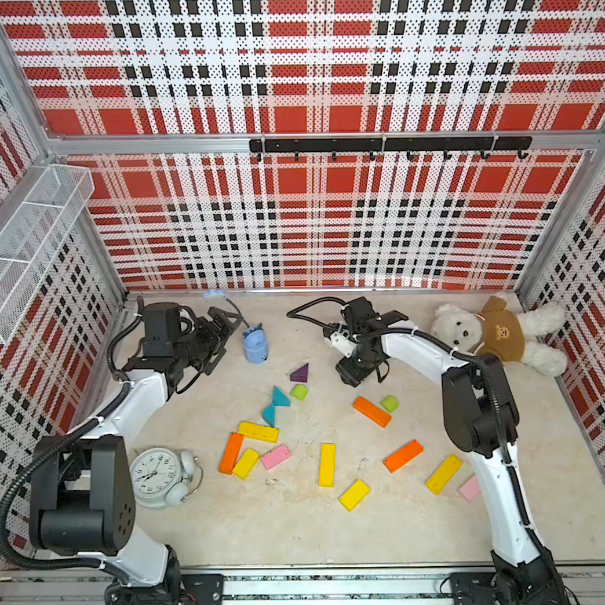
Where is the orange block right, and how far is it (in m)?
(397, 459), 0.908 m
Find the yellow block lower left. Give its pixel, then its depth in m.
(249, 459), 0.909 m
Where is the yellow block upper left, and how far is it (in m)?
(266, 434), 0.942 m
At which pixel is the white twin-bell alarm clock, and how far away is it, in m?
(162, 479), 0.847 m
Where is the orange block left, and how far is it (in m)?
(234, 444), 0.935 m
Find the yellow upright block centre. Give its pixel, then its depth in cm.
(328, 478), 88.1 cm
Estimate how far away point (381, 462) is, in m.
0.912
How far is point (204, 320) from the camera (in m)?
0.813
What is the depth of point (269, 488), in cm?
88.0
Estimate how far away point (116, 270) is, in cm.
120.7
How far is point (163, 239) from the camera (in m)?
1.138
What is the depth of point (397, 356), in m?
0.745
